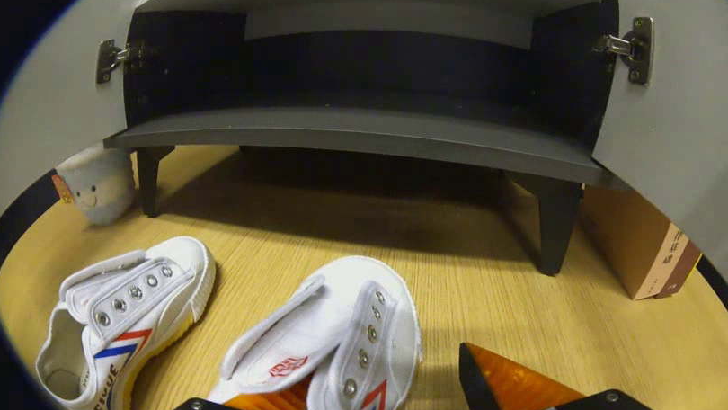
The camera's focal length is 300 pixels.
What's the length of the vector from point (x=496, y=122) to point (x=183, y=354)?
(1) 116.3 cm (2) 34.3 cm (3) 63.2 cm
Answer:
2
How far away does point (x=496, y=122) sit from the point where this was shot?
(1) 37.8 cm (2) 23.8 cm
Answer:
2
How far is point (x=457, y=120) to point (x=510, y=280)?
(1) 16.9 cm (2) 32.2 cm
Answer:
1
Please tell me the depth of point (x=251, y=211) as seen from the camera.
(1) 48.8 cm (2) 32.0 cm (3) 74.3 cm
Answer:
2
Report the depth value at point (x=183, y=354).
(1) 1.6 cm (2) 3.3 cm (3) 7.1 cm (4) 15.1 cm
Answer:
4
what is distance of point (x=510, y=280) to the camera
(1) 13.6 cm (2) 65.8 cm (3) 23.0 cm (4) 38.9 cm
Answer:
3
